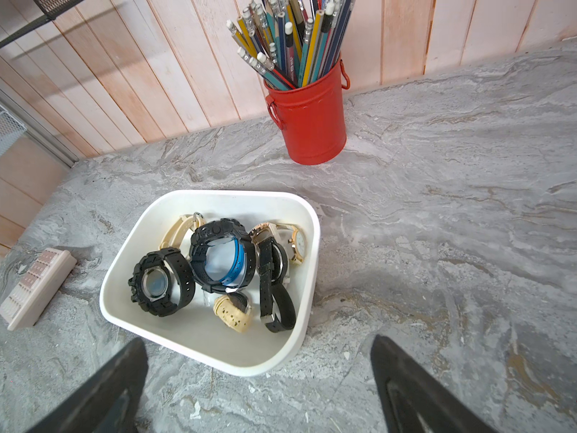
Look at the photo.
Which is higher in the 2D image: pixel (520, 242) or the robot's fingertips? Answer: pixel (520, 242)
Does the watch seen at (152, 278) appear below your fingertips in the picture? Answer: no
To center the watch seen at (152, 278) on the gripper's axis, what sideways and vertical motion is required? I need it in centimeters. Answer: 13.4 centimeters left / 10.8 centimeters down
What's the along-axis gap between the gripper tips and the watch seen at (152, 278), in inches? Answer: 6.5 inches
